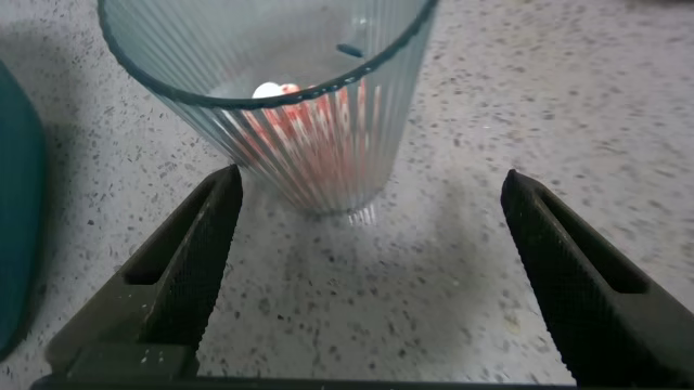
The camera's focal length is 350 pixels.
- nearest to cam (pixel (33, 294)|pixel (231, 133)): pixel (231, 133)
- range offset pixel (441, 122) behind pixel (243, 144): 8.6 cm
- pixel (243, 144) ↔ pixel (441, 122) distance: 11.9 cm
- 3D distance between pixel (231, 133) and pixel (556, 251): 8.9 cm
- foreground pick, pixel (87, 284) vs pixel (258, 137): pixel (258, 137)
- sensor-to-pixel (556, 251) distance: 9.0 cm
